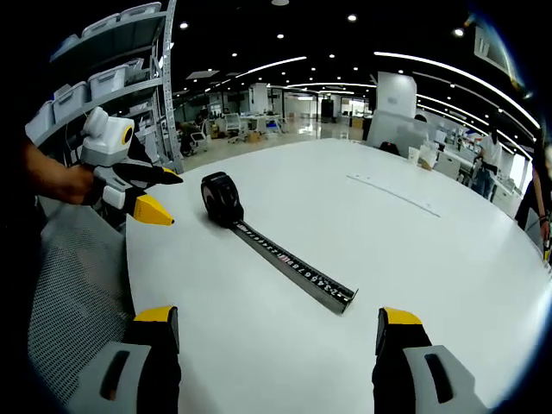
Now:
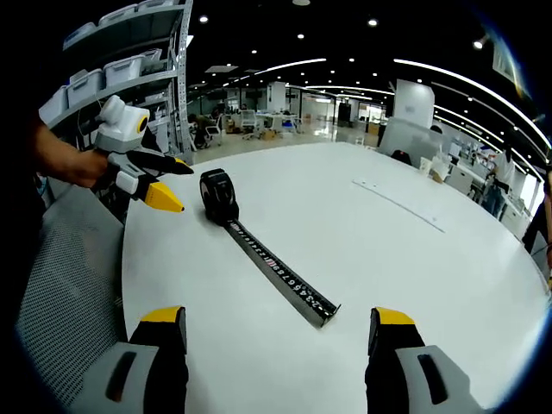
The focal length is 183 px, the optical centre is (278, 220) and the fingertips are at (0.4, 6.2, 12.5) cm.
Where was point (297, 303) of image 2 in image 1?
[315, 293]
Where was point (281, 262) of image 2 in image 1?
[294, 257]
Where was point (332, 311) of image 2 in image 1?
[350, 297]
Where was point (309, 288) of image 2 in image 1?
[325, 278]
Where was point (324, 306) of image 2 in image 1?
[342, 293]
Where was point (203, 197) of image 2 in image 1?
[206, 202]
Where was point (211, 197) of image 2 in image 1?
[216, 201]
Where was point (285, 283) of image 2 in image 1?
[302, 276]
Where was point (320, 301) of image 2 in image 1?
[338, 288]
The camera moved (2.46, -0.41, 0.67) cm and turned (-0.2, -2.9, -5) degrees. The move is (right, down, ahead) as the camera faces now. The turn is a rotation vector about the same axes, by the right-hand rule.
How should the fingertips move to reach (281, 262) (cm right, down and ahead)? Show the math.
Match in image 1: (294, 257)
Lens distortion: small
Without the rotation = (294, 257) rotated by (0.2, 2.9, 5) degrees = (300, 258)
Disparity in x = 300 - 281 = 19 px
Pixels from centre = 300 - 278 = 22 px
Depth = (focal length * move right - pixels from centre * move ahead) / disparity = (183 * 2.46 - 22 * 0.67) / 19 = (450.18 - 14.74) / 19 = 435.44 / 19 = 22.9 cm
Right of the camera = (x - centre x) * depth / focal length = (281 - 278) * 22.9 / 183 = 0.4 cm
Down from the camera = (y - centre y) * depth / focal length = (262 - 220) * 22.9 / 183 = 5.3 cm
Offset = (right, down, depth) - fingertips = (0.4, 5.3, 22.9) - (0.4, 6.2, 12.5) = (0.0, -0.9, 10.4) cm
Would the fingertips close on that exact spot? no
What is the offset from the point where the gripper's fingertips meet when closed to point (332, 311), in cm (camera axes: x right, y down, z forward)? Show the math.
Match in image 1: (350, 297)
Lens distortion: too large to triangulate
Depth ~ 16.6 cm
Right of the camera ~ 5.5 cm
Down from the camera ~ 9.4 cm
Offset = (right, down, depth) - fingertips = (5.5, 9.4, 16.6) - (0.4, 6.2, 12.5) = (5.1, 3.2, 4.1) cm
Would the fingertips close on that exact spot? no
